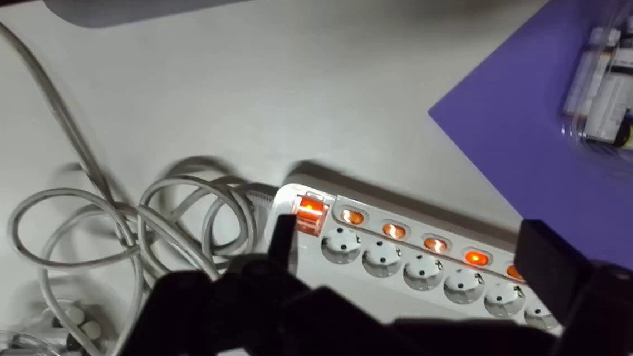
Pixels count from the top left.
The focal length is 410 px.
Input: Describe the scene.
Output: A white multi-socket unit with lit orange switches lies on a pale surface, with a coiled cable to its left. A purple sheet is on the right, with a clear container of small items near the top corner. Dark gripper parts cover some of the bottom of the view.
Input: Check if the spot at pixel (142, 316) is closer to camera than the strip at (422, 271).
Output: yes
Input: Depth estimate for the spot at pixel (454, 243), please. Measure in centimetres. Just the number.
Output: 38.3
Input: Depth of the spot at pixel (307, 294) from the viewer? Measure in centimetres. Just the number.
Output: 9.6
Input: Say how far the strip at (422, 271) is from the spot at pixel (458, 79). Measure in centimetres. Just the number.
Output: 19.0
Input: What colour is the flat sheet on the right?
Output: The flat sheet on the right is purple.
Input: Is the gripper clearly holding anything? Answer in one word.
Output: No
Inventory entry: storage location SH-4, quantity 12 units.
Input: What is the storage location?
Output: SH-4
